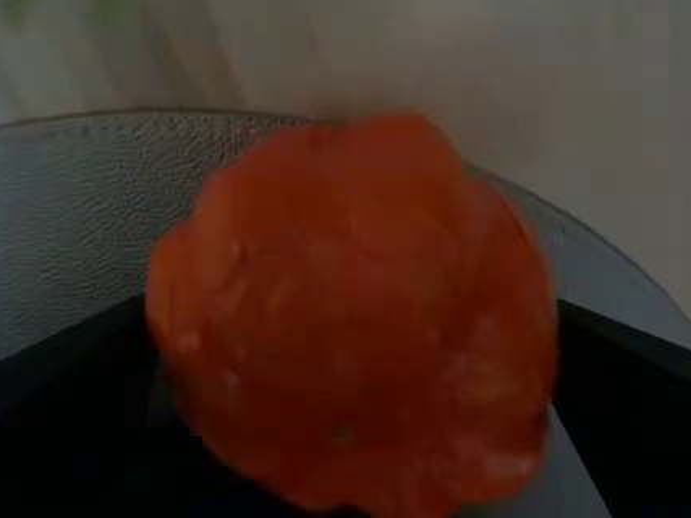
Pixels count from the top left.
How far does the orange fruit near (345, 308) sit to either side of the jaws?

Left 0.5 cm

